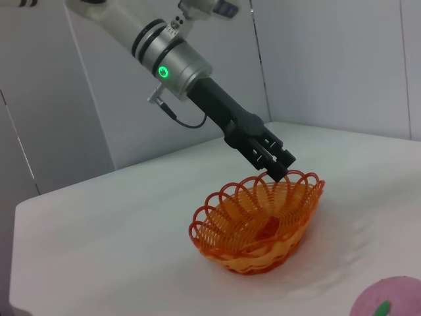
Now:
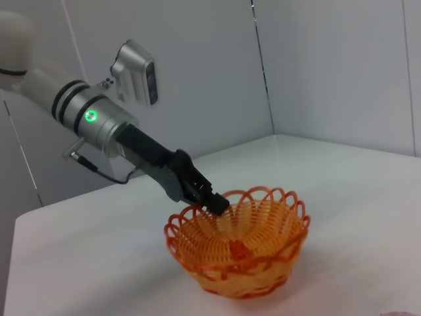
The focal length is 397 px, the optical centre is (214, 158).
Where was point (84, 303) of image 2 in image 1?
[91, 283]
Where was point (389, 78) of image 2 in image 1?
[387, 62]
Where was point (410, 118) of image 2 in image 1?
[407, 102]
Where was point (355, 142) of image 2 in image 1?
[352, 127]
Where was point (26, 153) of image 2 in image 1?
[23, 142]
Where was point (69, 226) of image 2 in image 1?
[71, 211]
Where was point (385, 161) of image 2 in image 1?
[382, 145]
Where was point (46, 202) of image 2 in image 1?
[44, 192]
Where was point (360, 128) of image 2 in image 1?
[357, 113]
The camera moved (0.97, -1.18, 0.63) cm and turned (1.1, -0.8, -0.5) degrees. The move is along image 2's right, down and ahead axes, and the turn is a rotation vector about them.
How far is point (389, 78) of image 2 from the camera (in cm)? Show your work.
Same point in image 1: (387, 62)
Lens distortion: small
Corrected for the turn = (387, 62) rotated by (-1.1, 0.8, 0.5) degrees = (394, 71)
Parallax in y = 71 - 78 = -7 px, too small to triangulate
Depth by eye ≈ 62.6 cm
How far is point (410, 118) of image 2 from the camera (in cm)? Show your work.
Same point in image 1: (407, 102)
Lens distortion: small
Corrected for the turn = (407, 102) rotated by (-1.1, 0.8, 0.5) degrees = (414, 111)
Parallax in y = 111 - 118 = -7 px, too small to triangulate
Depth by eye ≈ 61.1 cm
